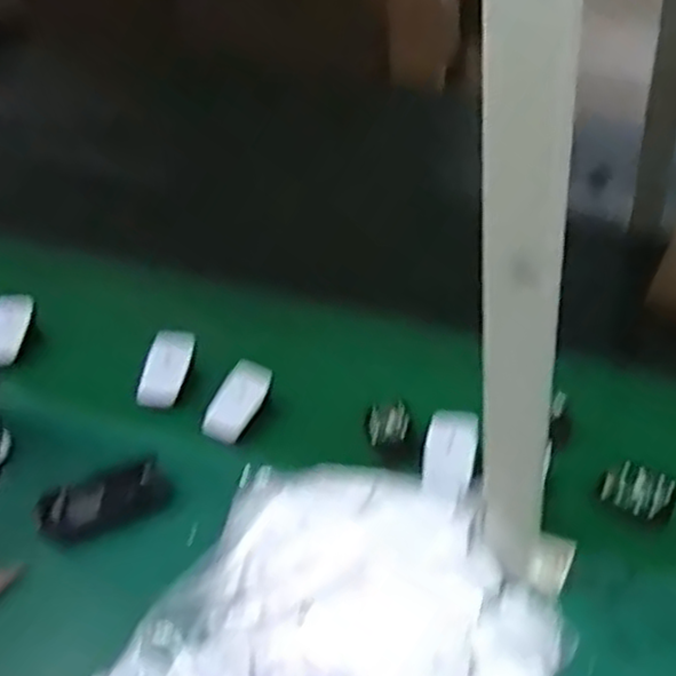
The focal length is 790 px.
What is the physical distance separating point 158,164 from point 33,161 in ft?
0.869

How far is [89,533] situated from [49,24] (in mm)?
1464

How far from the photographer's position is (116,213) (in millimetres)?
2024

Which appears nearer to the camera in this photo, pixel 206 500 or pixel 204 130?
pixel 206 500

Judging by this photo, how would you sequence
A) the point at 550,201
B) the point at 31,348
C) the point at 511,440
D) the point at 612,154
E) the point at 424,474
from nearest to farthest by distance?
the point at 550,201
the point at 511,440
the point at 424,474
the point at 31,348
the point at 612,154

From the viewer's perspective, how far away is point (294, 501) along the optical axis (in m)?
0.630

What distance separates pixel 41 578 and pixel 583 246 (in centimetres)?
70.4

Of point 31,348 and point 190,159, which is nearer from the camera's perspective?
point 31,348

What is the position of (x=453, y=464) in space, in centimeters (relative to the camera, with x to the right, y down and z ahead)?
(10.5, 11.6, 70.0)

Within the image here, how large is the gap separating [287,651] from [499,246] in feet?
1.071

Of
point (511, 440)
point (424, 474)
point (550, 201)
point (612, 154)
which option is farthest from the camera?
point (612, 154)

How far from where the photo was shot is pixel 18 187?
1.929 m

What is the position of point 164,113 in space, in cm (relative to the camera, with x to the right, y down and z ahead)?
(-38.5, -49.9, 199.6)

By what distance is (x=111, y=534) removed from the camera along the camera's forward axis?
28.26 inches

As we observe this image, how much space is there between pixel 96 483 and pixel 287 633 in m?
0.270

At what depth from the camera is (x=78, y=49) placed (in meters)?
1.904

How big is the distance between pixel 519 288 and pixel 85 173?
1.688m

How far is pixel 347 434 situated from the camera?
2.556 ft

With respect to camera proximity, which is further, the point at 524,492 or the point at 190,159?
the point at 190,159

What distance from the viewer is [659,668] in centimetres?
61.8

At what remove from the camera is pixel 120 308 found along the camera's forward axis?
3.012ft

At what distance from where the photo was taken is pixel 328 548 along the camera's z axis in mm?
588

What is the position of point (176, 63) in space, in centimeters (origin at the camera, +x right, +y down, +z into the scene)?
(-34.7, -59.9, 196.3)
